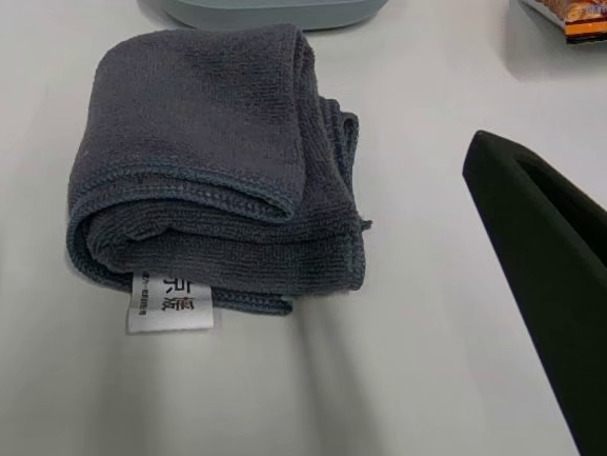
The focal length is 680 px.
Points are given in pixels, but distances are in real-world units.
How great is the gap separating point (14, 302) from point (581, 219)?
0.166 m

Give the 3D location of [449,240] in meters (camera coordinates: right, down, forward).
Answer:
(0.049, 0.004, 0.248)

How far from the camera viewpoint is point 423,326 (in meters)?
0.221

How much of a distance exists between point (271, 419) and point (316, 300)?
45mm

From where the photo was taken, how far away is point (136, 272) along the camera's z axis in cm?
21.2

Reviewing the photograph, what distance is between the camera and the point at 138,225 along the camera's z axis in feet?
0.628

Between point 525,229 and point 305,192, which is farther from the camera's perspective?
point 305,192

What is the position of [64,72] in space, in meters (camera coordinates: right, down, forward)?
(-0.110, -0.072, 0.296)

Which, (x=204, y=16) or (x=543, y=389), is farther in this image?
(x=204, y=16)

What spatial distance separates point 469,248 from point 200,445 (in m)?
0.117

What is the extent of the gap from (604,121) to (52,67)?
0.241m

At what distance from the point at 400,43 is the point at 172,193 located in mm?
191

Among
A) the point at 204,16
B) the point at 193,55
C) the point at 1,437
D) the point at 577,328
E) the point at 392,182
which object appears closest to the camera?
the point at 577,328

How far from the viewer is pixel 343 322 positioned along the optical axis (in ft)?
0.713

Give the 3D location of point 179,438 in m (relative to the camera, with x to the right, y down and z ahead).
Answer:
(-0.034, 0.057, 0.183)

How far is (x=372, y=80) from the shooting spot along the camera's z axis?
314mm

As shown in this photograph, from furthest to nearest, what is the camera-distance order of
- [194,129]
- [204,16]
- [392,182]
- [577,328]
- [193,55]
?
[204,16]
[392,182]
[193,55]
[194,129]
[577,328]

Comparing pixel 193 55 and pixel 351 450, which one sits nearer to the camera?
pixel 351 450

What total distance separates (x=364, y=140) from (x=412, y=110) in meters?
0.032

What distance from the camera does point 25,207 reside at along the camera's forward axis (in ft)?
0.769

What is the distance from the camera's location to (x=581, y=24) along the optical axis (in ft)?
0.963

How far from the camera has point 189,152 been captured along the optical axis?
0.195 metres

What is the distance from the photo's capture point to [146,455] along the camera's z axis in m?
0.178
